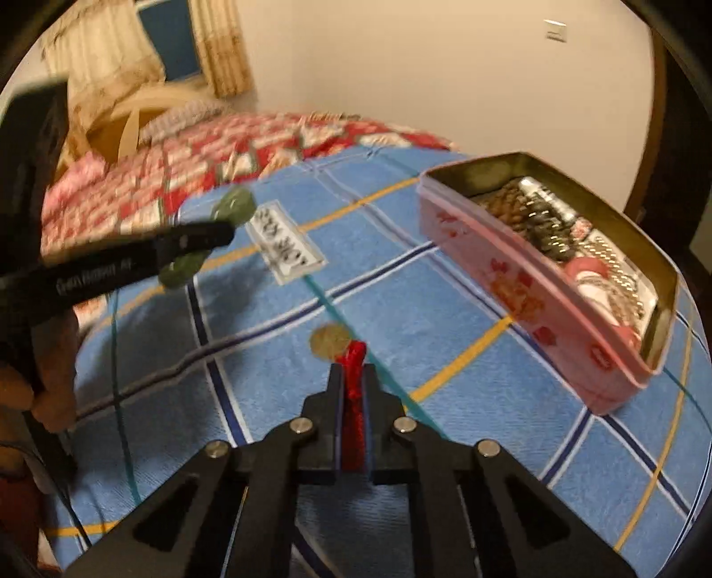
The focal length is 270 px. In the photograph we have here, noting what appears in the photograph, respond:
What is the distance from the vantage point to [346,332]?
0.146 m

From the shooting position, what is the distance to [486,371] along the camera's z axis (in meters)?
0.121

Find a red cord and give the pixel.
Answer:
(355, 374)

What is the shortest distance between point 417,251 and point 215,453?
0.554ft

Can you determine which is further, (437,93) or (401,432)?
(437,93)

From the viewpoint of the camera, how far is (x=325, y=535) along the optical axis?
3.09 inches

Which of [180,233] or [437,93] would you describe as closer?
[180,233]

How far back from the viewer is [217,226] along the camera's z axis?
5.32 inches

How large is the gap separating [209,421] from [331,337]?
78 millimetres

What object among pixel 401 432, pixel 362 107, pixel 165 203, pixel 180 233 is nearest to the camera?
pixel 401 432

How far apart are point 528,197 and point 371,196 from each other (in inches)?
5.41

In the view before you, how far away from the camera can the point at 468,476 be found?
0.062m

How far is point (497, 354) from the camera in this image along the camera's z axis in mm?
127

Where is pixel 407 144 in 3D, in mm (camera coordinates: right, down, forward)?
(97, -256, 378)

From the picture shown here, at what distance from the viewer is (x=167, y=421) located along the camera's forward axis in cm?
11.1

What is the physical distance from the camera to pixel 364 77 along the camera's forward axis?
4.045ft

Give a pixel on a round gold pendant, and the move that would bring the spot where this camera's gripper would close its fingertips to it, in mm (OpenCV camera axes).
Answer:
(329, 340), offset (-10, -17, 14)

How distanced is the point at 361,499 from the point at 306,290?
0.122 m

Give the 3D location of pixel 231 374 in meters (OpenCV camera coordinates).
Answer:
(-0.062, 0.038, 0.132)
